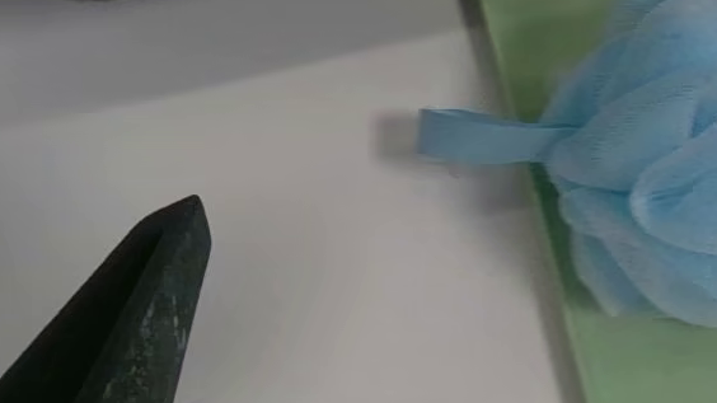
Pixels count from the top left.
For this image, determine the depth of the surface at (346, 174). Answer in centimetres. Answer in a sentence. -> From the viewpoint of this photo, the surface at (346, 174) is 34.6cm away.
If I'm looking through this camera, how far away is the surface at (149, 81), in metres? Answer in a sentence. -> Looking through the camera, the surface at (149, 81) is about 0.366m away.
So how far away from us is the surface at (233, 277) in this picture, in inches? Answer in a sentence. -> The surface at (233, 277) is at a depth of 13.4in.
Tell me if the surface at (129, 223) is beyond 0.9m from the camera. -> nope
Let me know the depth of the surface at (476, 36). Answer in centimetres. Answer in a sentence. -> In camera coordinates, the surface at (476, 36) has a depth of 35.6cm.
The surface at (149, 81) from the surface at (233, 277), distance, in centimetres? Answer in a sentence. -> The Euclidean distance from the surface at (149, 81) to the surface at (233, 277) measures 9.4cm.
